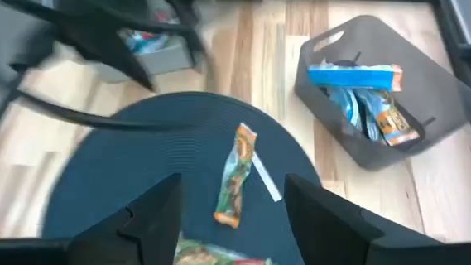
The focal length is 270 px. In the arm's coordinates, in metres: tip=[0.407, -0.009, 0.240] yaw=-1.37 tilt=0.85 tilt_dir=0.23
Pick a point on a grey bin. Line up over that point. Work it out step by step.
Grey bin: at (373, 94)
Going straight down, the gripper lands at: (222, 248)
Error right in the picture ~ 0.215 m
Error up in the picture ~ 0.195 m
Picture right, in the arm's axes = (cos(yaw), sin(yaw)) = (cos(-1.37), sin(-1.37)) = (0.199, -0.980)
Picture up, in the arm's axes = (-sin(yaw), cos(yaw)) = (0.980, 0.199)
Move = error right * picture right + error up * picture up = 0.215 * (0.199, -0.980) + 0.195 * (0.980, 0.199) = (0.234, -0.172) m
Target = tip + move = (0.407, -0.009) + (0.234, -0.172) = (0.641, -0.181) m
Distance to move = sqrt(0.234**2 + (-0.172)**2) = 0.290 m
Lined up before moving (within 0.02 m)? 0.290 >= 0.02, so no
